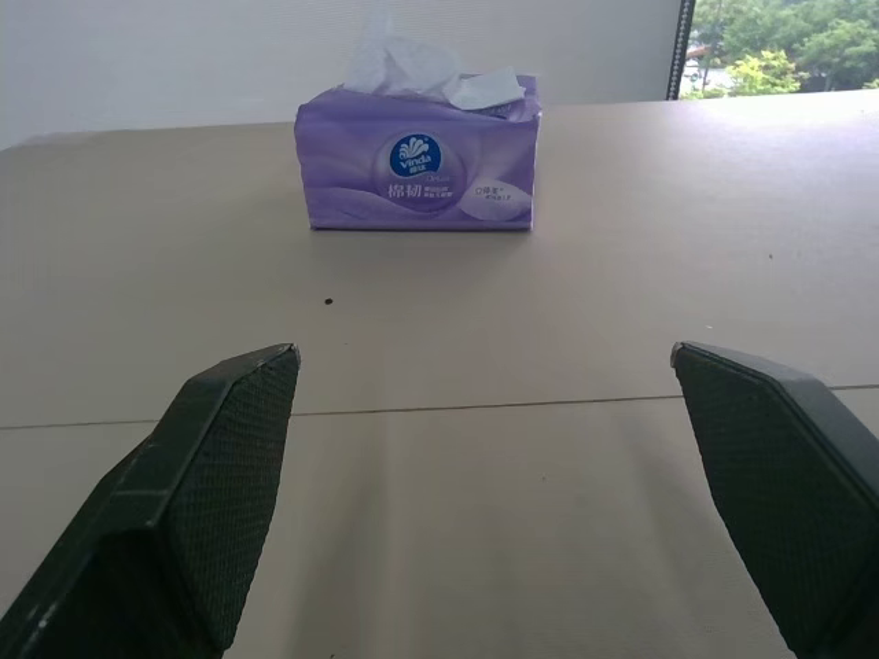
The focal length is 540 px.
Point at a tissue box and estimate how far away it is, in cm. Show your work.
Location: (416, 162)
Edge pixels: (298, 153), (534, 153)
Span in the image = 534 - 298 = 236 px
Actual span: about 11.3 cm
Distance = focal length * actual span / span in the image = 540 * 11.3 / 236 = 25.9 cm
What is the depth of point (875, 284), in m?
0.215
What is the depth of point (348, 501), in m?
0.146
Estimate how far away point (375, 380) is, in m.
0.187
